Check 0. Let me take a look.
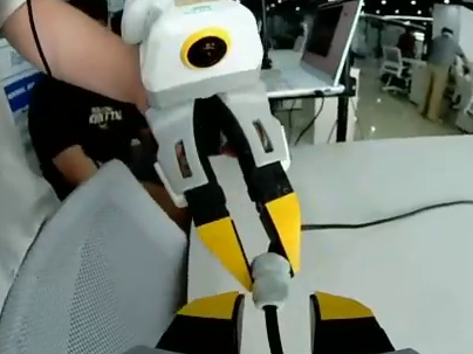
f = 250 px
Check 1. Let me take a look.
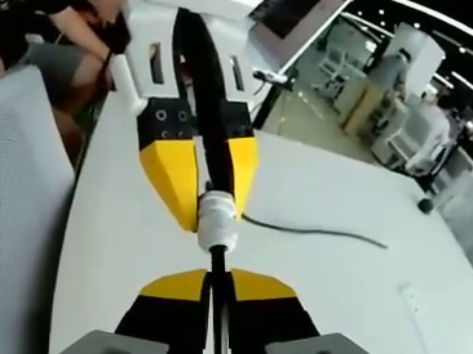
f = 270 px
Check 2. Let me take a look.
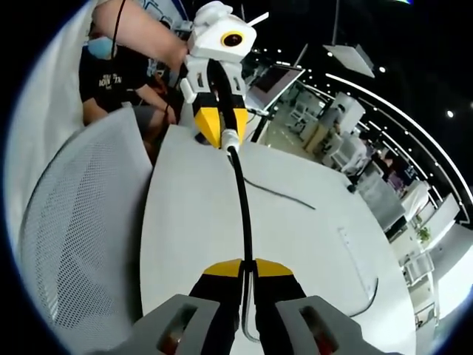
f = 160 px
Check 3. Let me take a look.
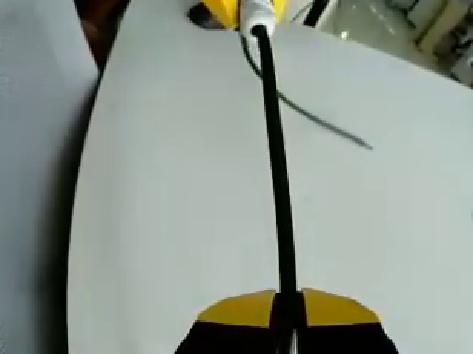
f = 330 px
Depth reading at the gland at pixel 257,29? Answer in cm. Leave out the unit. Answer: 15
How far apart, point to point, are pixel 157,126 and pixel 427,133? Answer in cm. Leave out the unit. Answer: 49
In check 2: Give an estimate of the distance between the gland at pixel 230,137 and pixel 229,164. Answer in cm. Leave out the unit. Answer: 32
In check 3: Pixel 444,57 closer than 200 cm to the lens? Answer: No.
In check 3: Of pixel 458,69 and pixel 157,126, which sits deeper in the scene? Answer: pixel 458,69
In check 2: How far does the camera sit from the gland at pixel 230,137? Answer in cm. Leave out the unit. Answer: 15
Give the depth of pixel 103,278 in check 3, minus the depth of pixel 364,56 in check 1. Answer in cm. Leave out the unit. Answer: -422
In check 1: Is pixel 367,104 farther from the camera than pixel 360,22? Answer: No.
